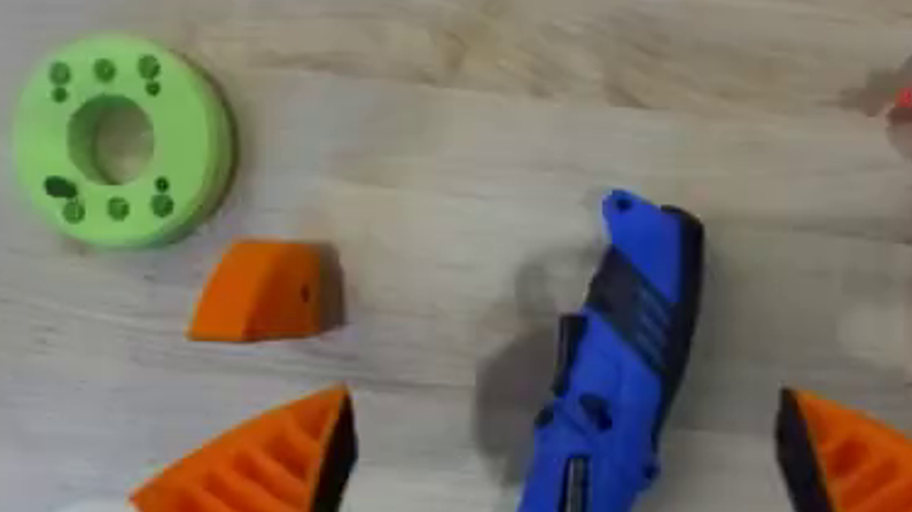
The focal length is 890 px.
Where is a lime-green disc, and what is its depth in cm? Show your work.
Pixel: (110, 71)
Edges: (15, 141), (232, 141)
Span in the image = 232 - 15 = 217 px
Real span ≈ 8.9 cm
Depth = focal length * real span / span in the image = 890 * 8.9 / 217 = 36.5 cm
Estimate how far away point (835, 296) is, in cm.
38.9
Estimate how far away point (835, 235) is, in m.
0.387
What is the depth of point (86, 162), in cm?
38.1
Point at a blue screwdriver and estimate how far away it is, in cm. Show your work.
Pixel: (627, 337)
Edges: (534, 444), (654, 475)
Span in the image = sqrt((654 - 534)^2 + (475 - 444)^2) = 124 px
Real span ≈ 5.1 cm
Depth = focal length * real span / span in the image = 890 * 5.1 / 124 = 36.6 cm
